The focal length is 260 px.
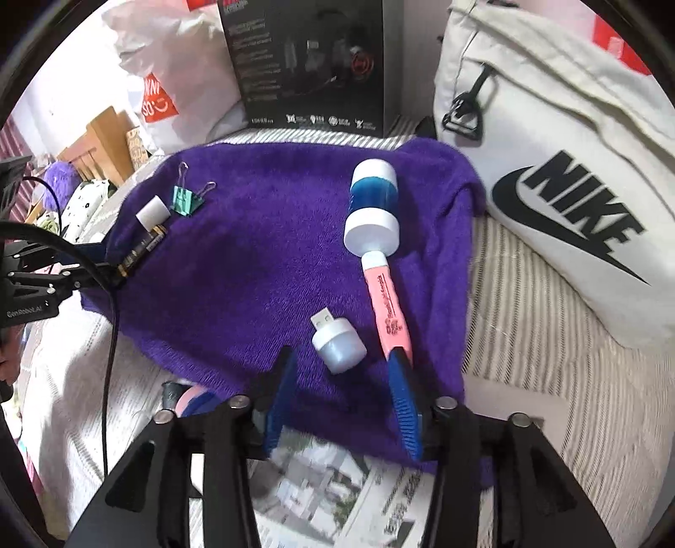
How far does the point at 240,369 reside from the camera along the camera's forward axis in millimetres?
143

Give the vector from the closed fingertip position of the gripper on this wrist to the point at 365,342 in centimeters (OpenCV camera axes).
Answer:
(1.1, -0.4, 1.8)

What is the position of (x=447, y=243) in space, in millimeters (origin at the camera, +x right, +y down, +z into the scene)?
(68, -28, 157)

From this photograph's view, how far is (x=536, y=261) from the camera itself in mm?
173

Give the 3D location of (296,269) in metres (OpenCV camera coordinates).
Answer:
(-0.032, -0.011, 0.178)

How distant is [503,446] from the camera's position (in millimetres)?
60

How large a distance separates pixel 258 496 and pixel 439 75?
1.106 ft

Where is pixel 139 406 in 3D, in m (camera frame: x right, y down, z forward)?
(-0.152, 0.090, 0.133)

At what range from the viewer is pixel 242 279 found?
17.7 cm

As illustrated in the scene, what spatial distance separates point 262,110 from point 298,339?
1.071 ft

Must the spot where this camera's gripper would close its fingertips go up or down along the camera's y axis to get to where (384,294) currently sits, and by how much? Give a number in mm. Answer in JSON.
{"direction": "up", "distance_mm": 32}

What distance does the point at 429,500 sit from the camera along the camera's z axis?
99 millimetres

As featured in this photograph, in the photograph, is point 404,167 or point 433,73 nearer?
point 404,167

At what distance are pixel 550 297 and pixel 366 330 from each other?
15.0 cm

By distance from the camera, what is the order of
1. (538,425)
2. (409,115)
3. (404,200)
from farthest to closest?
(409,115) > (404,200) > (538,425)

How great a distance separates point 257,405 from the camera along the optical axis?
0.245 feet

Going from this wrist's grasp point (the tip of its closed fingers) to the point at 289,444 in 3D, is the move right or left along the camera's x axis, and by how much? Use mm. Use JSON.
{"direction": "left", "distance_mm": 31}

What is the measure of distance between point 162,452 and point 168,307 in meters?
0.15

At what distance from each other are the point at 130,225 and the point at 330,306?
9.59 inches

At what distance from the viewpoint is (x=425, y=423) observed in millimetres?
70

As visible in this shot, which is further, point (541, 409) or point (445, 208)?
point (445, 208)

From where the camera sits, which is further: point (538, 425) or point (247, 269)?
point (247, 269)

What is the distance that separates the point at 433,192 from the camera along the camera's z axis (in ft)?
0.61

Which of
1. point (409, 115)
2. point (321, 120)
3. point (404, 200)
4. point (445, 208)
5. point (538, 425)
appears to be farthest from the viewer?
point (409, 115)

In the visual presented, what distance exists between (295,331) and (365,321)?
0.140 feet

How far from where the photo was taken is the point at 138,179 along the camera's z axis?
313 mm

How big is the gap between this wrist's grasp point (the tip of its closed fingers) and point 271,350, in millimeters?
49
